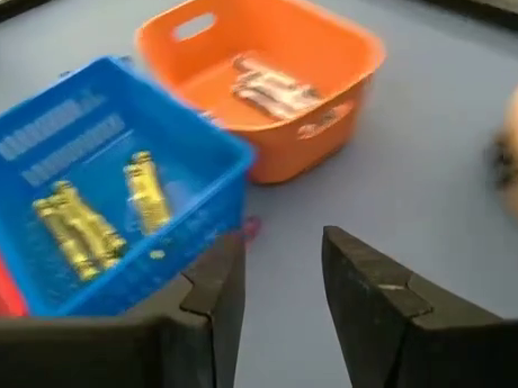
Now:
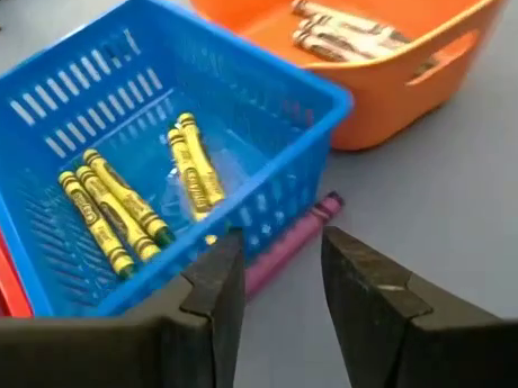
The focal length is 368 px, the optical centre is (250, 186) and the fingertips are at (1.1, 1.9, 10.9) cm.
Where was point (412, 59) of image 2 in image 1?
[304, 122]
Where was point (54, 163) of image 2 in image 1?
[29, 192]
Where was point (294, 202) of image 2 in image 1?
[221, 226]
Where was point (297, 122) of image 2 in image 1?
[222, 165]
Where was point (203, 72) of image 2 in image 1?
[156, 121]
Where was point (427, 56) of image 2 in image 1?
[316, 120]
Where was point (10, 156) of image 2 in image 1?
out of view
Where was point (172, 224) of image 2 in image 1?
[131, 241]
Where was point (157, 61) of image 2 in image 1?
[119, 108]
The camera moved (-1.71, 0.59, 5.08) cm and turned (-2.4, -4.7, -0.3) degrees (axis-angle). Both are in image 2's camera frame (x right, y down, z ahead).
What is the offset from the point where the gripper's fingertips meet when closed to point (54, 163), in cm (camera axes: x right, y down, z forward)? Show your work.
Match in image 1: (29, 192)
Lens distortion: small, but the parallax is too slight for a reliable depth
Estimated depth ~ 20.4 cm
Right of the camera = (x - centre x) * depth / focal length = (54 - 250) * 20.4 / 368 = -10.9 cm
Down from the camera = (y - centre y) * depth / focal length = (163 - 186) * 20.4 / 368 = -1.3 cm
Offset = (right, down, depth) - fingertips = (-10.9, -1.3, 20.4) - (1.1, 1.9, 10.9) = (-12.0, -3.2, 9.5) cm
Between the fingers? no
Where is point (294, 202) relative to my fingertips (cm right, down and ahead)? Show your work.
Match in image 1: (221, 226)
Lens distortion: small
Corrected for the turn = (221, 226) rotated by (2.4, 4.7, 0.3) degrees = (251, 210)
Disparity in x = 251 - 294 = -43 px
Pixels from centre = 251 - 250 = 1 px
Depth = (focal length * move right - pixels from centre * move ahead) / disparity = (368 * (-1.71) - 1 * 5.08) / (-43) = (-629.28 - 5.08) / (-43) = -634.36 / (-43) = 14.8 cm
Right of the camera = (x - centre x) * depth / focal length = (294 - 250) * 14.8 / 368 = 1.8 cm
Down from the camera = (y - centre y) * depth / focal length = (202 - 186) * 14.8 / 368 = 0.6 cm
Offset = (right, down, depth) - fingertips = (1.8, 0.6, 14.8) - (1.1, 1.9, 10.9) = (0.7, -1.3, 3.9) cm
Between the fingers? no
